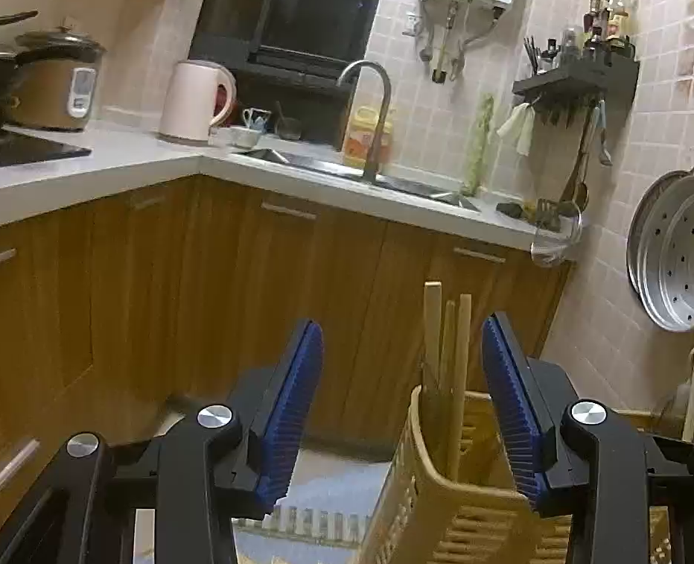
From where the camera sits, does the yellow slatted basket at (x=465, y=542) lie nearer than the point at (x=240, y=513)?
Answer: no
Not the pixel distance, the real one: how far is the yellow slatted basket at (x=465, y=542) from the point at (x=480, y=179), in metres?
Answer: 1.544 m
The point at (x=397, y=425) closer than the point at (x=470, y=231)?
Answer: no
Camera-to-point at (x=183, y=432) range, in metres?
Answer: 0.080 m
